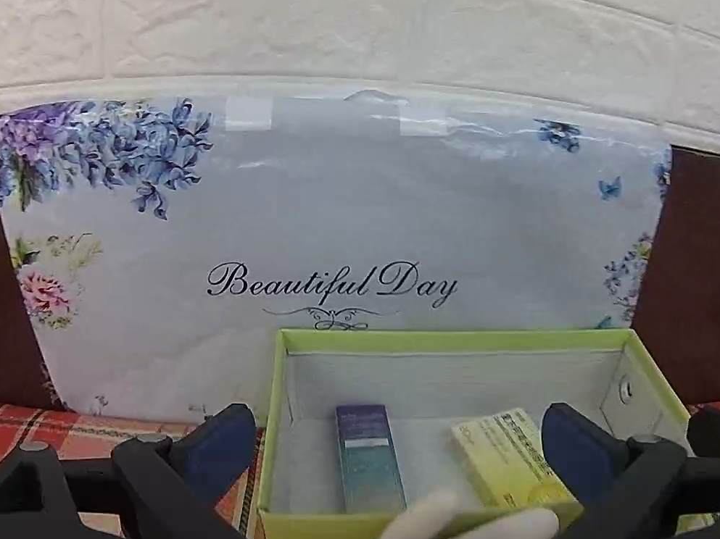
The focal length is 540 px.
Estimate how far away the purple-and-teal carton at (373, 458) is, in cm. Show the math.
Actual size ≈ 4.0 cm
Endpoints: (340, 463), (396, 456)
Size in the image = √((396 - 340)² + (463 - 456)²) = 56 px
Depth = focal length × actual size / size in the image = 540 × 4.0 / 56 = 38.6 cm
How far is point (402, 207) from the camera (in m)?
0.34
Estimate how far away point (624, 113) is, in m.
0.35
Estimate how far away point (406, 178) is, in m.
0.34
